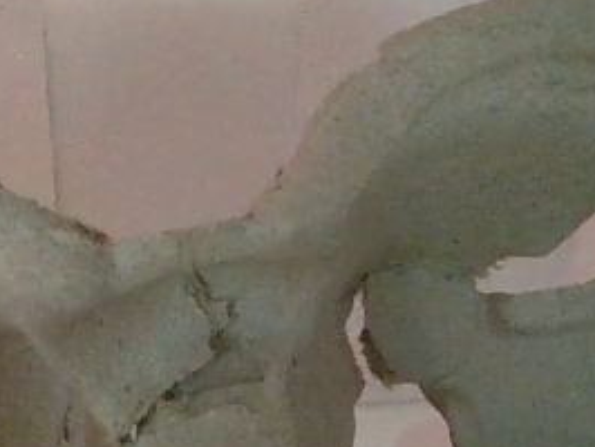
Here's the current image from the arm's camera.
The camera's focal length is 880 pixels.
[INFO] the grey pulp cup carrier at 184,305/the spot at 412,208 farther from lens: the spot at 412,208
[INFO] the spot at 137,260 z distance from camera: 3.2 inches
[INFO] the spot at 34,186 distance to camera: 8.4 inches
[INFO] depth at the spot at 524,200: 4.3 inches
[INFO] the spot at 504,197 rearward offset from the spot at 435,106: 0.8 inches
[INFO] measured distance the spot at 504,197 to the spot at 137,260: 1.9 inches
